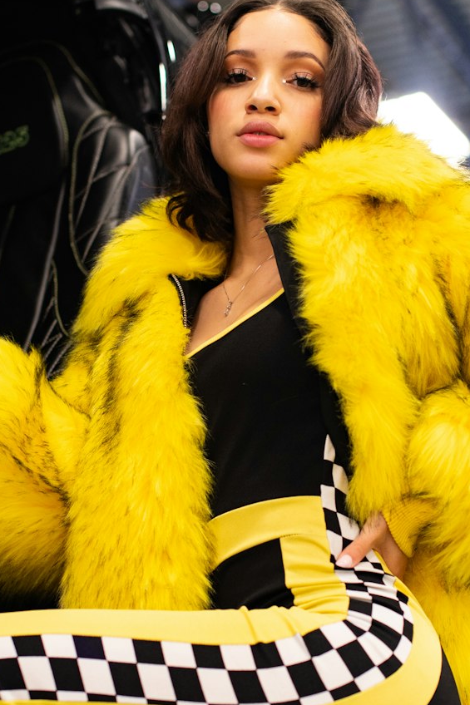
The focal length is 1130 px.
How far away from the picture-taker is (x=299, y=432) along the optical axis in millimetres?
1337

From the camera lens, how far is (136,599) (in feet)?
4.17

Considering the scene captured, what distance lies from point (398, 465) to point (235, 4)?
2.55ft

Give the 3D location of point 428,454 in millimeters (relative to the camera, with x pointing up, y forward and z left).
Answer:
(-113, 1250, -215)

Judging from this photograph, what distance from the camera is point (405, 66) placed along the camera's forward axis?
342 inches

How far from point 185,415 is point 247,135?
1.40ft

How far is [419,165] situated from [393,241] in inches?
4.8

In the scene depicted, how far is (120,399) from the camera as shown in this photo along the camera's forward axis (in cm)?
147

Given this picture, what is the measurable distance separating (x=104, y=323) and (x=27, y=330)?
0.33 m

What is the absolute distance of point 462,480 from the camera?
123 cm

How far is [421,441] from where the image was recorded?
4.18ft

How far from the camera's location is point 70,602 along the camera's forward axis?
1.33m

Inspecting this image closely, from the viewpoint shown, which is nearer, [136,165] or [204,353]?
[204,353]

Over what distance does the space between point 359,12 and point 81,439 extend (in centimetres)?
682

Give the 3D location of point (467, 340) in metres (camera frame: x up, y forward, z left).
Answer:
(0.01, 1.36, -0.28)

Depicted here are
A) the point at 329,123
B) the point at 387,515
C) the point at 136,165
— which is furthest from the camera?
the point at 136,165

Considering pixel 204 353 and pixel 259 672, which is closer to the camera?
pixel 259 672

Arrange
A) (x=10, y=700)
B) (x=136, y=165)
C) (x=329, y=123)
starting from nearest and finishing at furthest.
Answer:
(x=10, y=700)
(x=329, y=123)
(x=136, y=165)

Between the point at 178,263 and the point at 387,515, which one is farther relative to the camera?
the point at 178,263

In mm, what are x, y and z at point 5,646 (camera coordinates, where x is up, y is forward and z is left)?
(-281, 1085, 219)

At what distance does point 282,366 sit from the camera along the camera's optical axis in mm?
1363

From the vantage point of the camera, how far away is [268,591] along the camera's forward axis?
4.08 ft

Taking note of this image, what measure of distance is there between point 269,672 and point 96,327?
695mm
